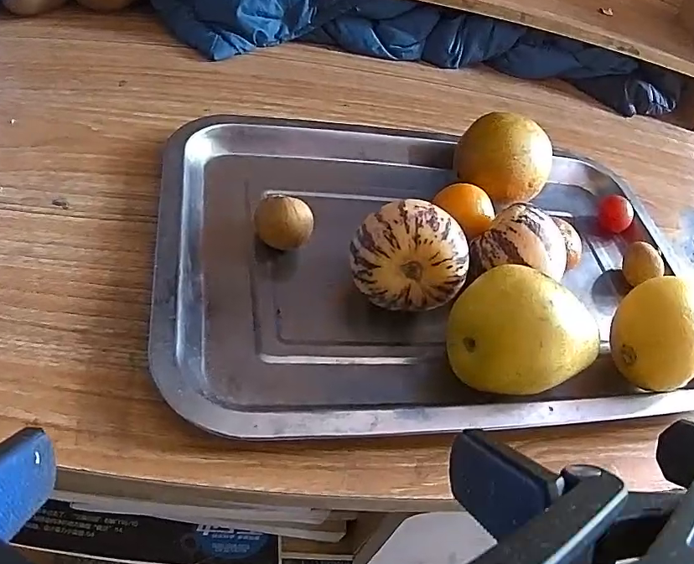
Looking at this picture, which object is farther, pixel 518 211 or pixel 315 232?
pixel 315 232

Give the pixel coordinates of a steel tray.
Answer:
(214, 357)

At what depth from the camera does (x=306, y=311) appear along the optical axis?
27.9 cm

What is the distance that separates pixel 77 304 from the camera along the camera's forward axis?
25.1cm

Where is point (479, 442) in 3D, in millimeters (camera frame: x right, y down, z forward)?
(29, 34, 127)

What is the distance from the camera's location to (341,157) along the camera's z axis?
36.0 cm

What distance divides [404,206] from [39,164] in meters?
0.20

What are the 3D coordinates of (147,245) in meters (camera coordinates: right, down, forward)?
(-0.095, -0.018, 0.285)

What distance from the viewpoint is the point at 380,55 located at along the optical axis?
1.545ft

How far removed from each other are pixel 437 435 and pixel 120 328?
0.14 meters

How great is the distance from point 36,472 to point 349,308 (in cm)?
18.7

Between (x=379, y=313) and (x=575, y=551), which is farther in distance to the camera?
(x=379, y=313)

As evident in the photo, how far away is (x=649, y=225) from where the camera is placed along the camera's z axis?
0.37 m

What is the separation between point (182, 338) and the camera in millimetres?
239

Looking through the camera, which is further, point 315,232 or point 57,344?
point 315,232

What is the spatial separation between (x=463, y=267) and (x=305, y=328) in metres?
0.07

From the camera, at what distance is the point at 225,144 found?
0.34m

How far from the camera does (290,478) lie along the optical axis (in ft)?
0.73
